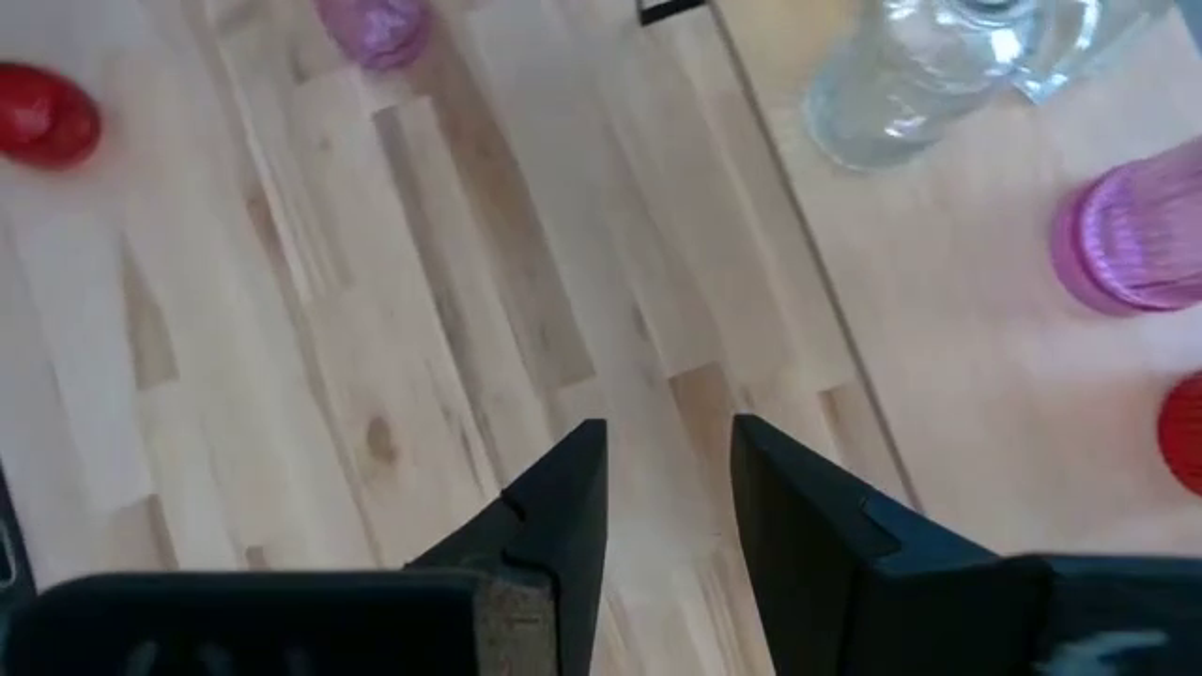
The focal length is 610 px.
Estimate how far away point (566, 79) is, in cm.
43.2
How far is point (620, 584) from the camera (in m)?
0.40
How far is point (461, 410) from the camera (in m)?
0.41
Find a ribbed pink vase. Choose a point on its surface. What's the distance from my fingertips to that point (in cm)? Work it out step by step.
Where the fingertips would meet: pixel (672, 442), depth: about 10.9 cm
Ribbed pink vase: pixel (1129, 222), depth: about 23.5 cm
Forward = object depth - fingertip depth = 23.5 - 10.9 = 12.6 cm
Right of the fingertips: about 19.1 cm
Down from the fingertips: about -6.4 cm
Straight-line distance = sqrt(forward^2 + right^2 + down^2) = sqrt(12.6^2 + 19.1^2 + (-6.4)^2) = 23.8 cm
